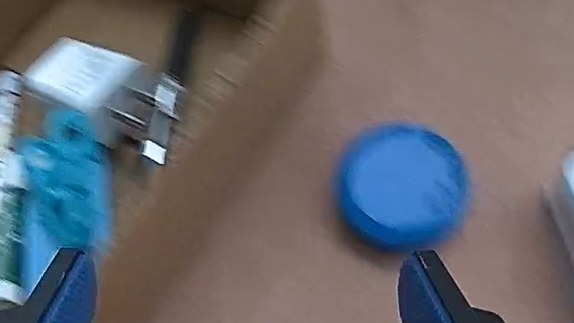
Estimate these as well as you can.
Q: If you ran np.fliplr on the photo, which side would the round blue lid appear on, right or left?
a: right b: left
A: b
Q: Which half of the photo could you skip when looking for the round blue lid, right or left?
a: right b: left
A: b
